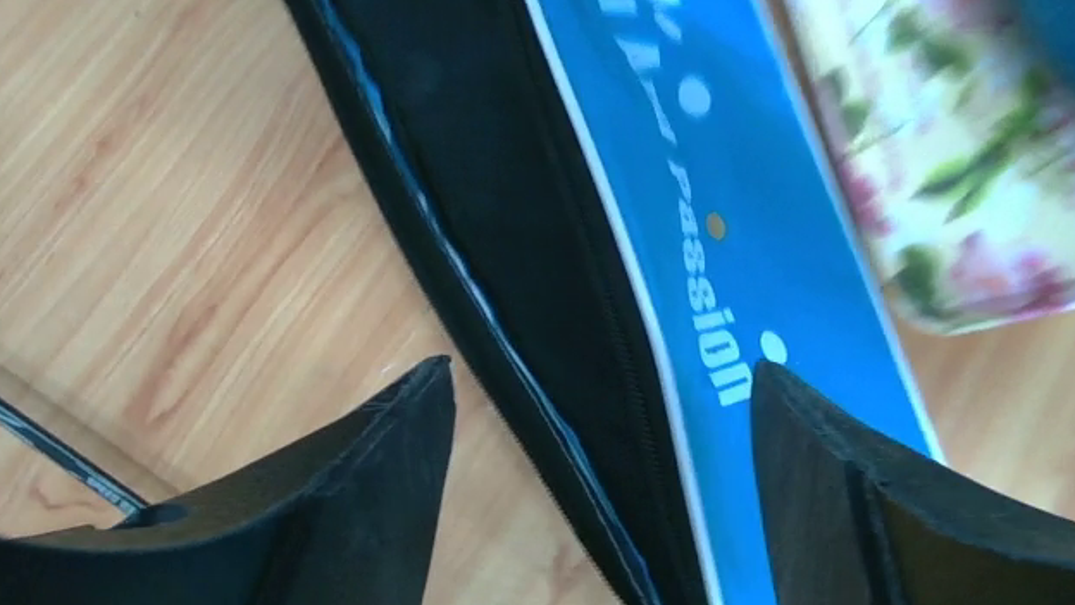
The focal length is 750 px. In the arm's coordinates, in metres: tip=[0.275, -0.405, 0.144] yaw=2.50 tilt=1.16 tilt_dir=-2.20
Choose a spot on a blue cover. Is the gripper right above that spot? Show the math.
Blue cover: at (703, 150)
Going straight down, the gripper lands at: (603, 424)
Gap right in the image ≈ 0.028 m
Gap up in the image ≈ 0.073 m
Image right, in the arm's axes = (cos(yaw), sin(yaw)) = (cos(2.50), sin(2.50)) = (-0.801, 0.598)
Image up, in the arm's axes = (-sin(yaw), cos(yaw)) = (-0.598, -0.801)
Move = gap right × image right + gap up × image up = 0.028 × (-0.801, 0.598) + 0.073 × (-0.598, -0.801) = (-0.066, -0.042) m
Target = tip + move = (0.275, -0.405) + (-0.066, -0.042) = (0.209, -0.447) m
Length of the move = √((-0.066)² + (-0.042)²) = 0.078 m
Lined up (within 0.02 m)? 0.078 ≥ 0.02, so no
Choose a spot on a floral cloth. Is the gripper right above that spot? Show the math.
Floral cloth: at (1032, 214)
Going straight down, the gripper lands at: (603, 424)
Gap right in the image ≈ 0.160 m
Gap up in the image ≈ 0.080 m
Image right, in the arm's axes = (cos(yaw), sin(yaw)) = (cos(2.50), sin(2.50)) = (-0.801, 0.598)
Image up, in the arm's axes = (-sin(yaw), cos(yaw)) = (-0.598, -0.801)
Move = gap right × image right + gap up × image up = 0.160 × (-0.801, 0.598) + 0.080 × (-0.598, -0.801) = (-0.176, 0.032) m
Target = tip + move = (0.275, -0.405) + (-0.176, 0.032) = (0.099, -0.373) m
Length of the move = √((-0.176)² + 0.032²) = 0.179 m
Lined up (within 0.02 m)? 0.179 ≥ 0.02, so no
